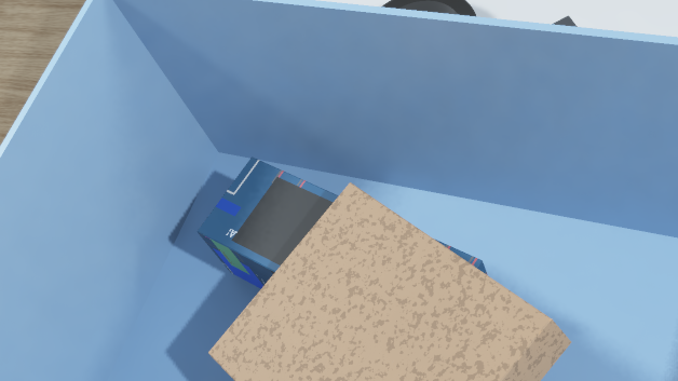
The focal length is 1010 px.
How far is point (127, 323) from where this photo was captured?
0.808 meters

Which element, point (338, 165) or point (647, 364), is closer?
point (647, 364)

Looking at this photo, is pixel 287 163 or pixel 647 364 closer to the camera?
pixel 647 364

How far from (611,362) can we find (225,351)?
0.263m

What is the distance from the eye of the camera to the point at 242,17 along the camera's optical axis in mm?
681

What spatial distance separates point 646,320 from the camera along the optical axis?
697 millimetres

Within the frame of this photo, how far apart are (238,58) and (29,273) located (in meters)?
0.212

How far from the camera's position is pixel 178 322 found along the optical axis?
80.5 cm

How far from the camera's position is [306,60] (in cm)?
69.9

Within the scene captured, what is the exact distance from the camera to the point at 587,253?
736 mm

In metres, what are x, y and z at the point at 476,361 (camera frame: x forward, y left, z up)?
(0.582, -0.079, -0.098)

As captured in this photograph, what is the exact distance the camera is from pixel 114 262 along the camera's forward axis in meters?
0.779

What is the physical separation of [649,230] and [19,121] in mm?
444

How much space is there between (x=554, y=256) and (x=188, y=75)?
30.9 cm

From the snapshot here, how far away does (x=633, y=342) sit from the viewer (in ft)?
2.269

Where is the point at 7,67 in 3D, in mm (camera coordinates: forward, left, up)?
(2356, 780, 289)
